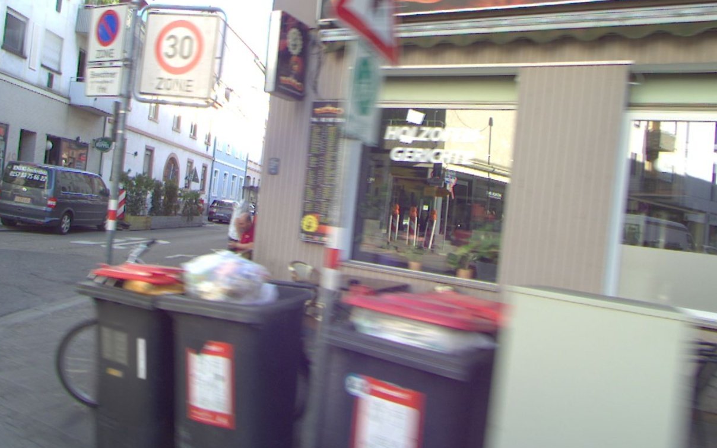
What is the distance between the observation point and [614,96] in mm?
5811

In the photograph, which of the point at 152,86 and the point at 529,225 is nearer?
the point at 152,86

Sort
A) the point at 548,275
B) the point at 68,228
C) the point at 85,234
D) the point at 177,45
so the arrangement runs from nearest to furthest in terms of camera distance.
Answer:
the point at 177,45 < the point at 548,275 < the point at 68,228 < the point at 85,234

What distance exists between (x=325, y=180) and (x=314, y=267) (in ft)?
3.35

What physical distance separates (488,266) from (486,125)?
5611 mm

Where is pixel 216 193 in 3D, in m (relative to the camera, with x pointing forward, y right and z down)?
(45.80, -11.40, -2.38)

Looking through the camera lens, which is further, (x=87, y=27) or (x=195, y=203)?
(x=195, y=203)

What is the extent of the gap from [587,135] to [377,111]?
3.66 meters

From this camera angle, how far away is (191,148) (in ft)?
126

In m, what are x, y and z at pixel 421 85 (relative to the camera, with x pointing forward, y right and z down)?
(7.11, 0.74, -1.61)

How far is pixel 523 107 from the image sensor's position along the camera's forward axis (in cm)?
614

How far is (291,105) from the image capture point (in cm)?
735

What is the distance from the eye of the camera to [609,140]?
19.1 feet

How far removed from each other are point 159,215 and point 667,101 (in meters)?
21.3

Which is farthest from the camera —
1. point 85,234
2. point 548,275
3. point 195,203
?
point 195,203

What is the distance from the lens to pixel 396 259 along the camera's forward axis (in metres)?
7.15

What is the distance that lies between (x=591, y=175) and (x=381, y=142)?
3.65 meters

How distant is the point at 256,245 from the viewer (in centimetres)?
752

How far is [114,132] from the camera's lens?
88.3ft

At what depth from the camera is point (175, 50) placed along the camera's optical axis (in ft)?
18.6

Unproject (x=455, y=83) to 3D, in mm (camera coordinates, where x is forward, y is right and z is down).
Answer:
(6961, 1119, -1579)

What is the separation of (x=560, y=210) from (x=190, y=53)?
12.9 feet

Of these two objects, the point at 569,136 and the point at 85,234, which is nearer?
the point at 569,136
